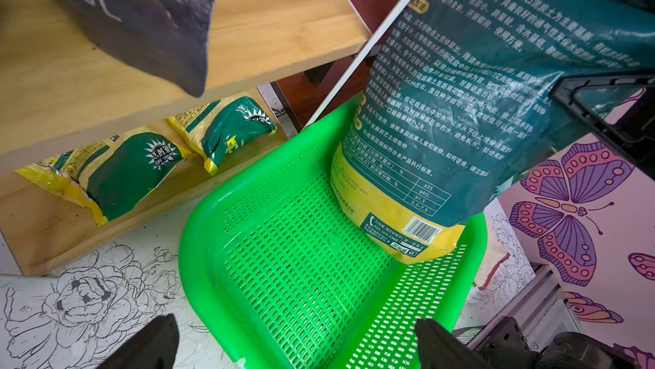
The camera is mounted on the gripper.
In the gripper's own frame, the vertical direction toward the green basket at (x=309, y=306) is down.
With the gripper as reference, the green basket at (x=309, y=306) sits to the right.
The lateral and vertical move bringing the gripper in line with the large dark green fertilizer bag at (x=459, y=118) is 15 centimeters right and 4 centimeters up.
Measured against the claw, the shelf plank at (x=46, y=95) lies left.
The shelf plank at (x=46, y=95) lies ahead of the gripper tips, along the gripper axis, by 4 centimeters.
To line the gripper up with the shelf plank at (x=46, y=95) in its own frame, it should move 10 centimeters left and 7 centimeters up.
